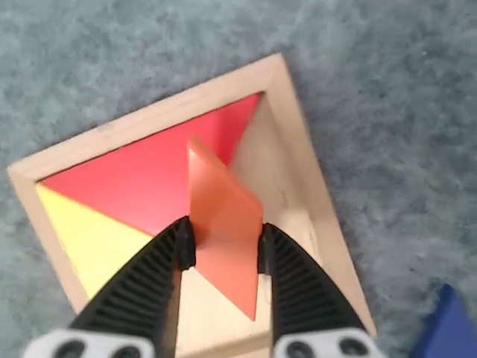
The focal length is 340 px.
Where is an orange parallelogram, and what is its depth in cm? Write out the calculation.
Pixel: (222, 215)
Edges: (194, 229), (262, 227)
Apparent size = √((262 − 194)² + (229 − 227)²) = 68 px
Real size ≈ 2.6 cm
Distance from the camera = focal length × real size / apparent size = 340 × 2.6 / 68 = 13.0 cm
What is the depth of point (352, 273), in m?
0.14
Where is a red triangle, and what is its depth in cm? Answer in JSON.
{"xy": [141, 180], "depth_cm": 14.6}
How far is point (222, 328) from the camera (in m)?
0.16
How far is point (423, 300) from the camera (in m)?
0.14
